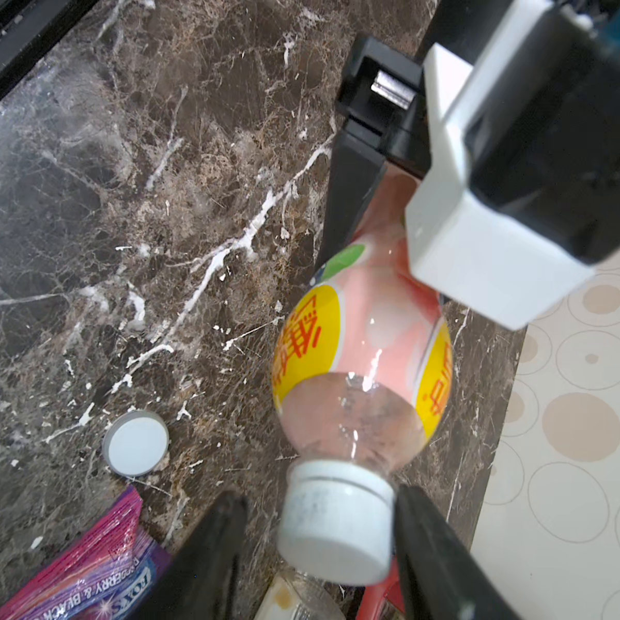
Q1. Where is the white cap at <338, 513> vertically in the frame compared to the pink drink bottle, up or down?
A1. down

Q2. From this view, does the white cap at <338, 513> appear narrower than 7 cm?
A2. Yes

